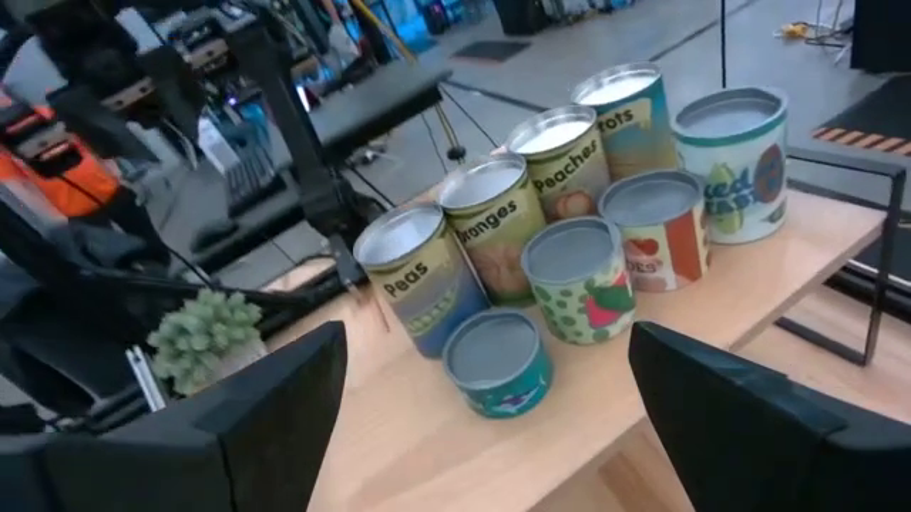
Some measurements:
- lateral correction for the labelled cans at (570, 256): Right 6.4 centimeters.
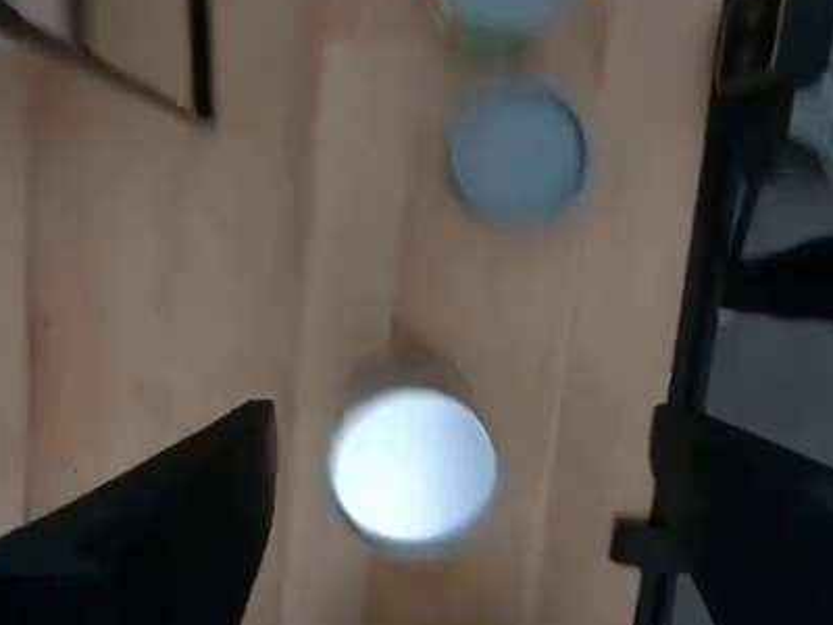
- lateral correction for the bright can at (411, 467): Left 1.2 centimeters.
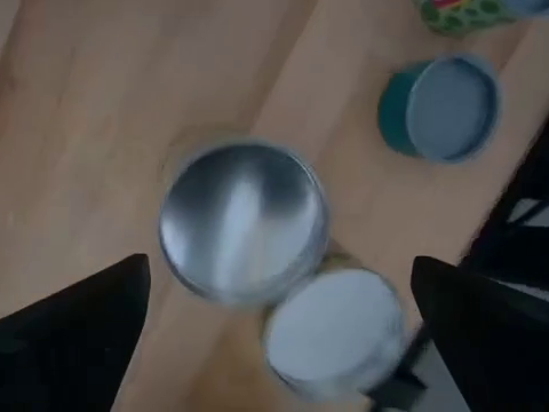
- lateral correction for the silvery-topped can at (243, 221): Left 1.5 centimeters.
